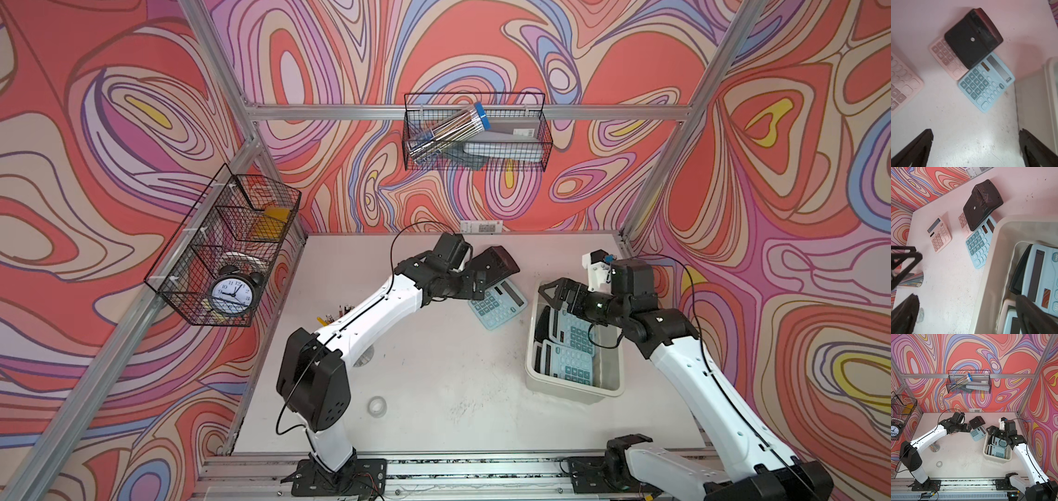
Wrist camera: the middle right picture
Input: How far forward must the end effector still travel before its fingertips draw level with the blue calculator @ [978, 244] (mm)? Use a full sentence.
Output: Counting only the direction the gripper points, the blue calculator @ [978, 244] is ahead of the jaw tips by 258 mm.
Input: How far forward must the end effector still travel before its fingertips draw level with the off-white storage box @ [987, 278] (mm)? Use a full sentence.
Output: Counting only the direction the gripper points, the off-white storage box @ [987, 278] is ahead of the jaw tips by 75 mm.
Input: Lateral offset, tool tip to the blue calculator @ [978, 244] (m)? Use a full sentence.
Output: In the left-right direction, the blue calculator @ [978, 244] is displaced from the claw by 0.030 m right.
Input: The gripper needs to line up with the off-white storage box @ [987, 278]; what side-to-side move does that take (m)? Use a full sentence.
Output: The side offset from the fingertips to the off-white storage box @ [987, 278] works out to 0.032 m right.
